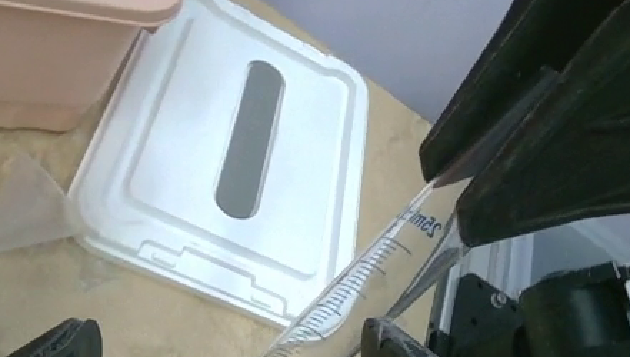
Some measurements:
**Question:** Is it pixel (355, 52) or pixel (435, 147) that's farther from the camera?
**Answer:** Pixel (355, 52)

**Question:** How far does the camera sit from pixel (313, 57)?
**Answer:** Approximately 0.584 meters

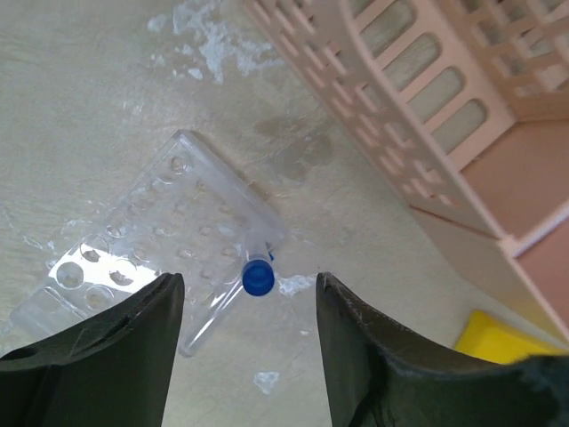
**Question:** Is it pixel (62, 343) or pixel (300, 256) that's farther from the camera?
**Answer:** Pixel (300, 256)

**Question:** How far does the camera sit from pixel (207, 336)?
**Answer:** Approximately 0.240 meters

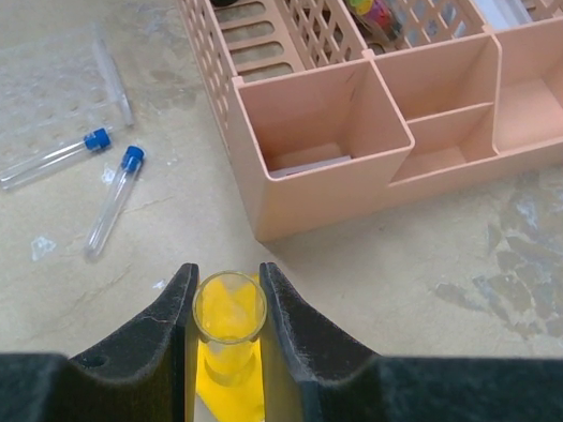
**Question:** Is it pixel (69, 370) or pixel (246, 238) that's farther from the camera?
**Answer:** Pixel (246, 238)

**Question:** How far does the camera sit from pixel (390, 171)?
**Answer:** Approximately 0.278 meters

